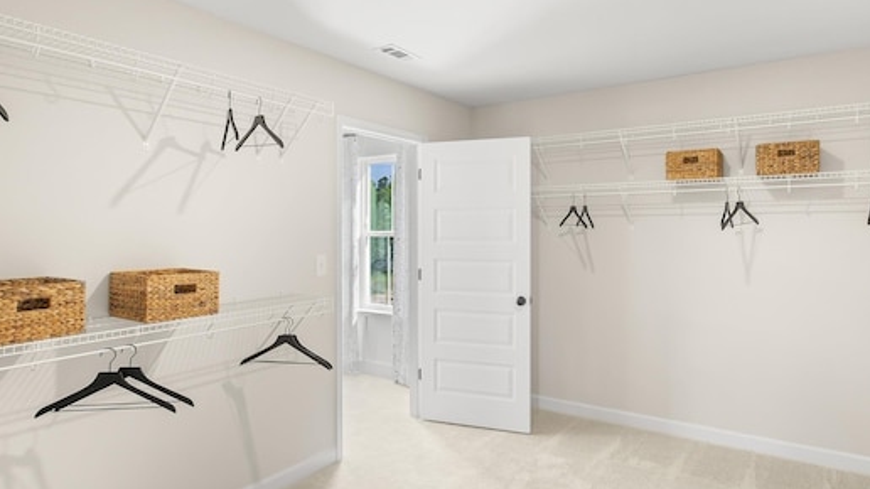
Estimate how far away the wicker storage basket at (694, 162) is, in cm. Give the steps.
Edges: (664, 166), (723, 163)
True size ≈ 38.0 cm
Size in pixels = √((723 − 664)² + (166 − 163)²) = 59 px
Focal length ≈ 570 px
Depth = focal length × true size / size in pixels = 570 × 38.0 / 59 = 367.1 cm
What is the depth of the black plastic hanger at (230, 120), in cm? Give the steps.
Edges: (230, 91), (221, 150)
True size ≈ 29.2 cm
Size in pixels = √((230 − 221)² + (150 − 91)²) = 60 px
Depth = focal length × true size / size in pixels = 570 × 29.2 / 60 = 277.4 cm
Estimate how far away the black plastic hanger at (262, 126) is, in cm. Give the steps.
Edges: (234, 146), (285, 145)
True size ≈ 24.7 cm
Size in pixels = √((285 − 234)² + (146 − 145)²) = 51 px
Depth = focal length × true size / size in pixels = 570 × 24.7 / 51 = 276.1 cm
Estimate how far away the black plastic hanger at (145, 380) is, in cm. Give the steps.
Edges: (131, 345), (194, 407)
True size ≈ 33.9 cm
Size in pixels = √((194 − 131)² + (407 − 345)²) = 88 px
Depth = focal length × true size / size in pixels = 570 × 33.9 / 88 = 219.6 cm
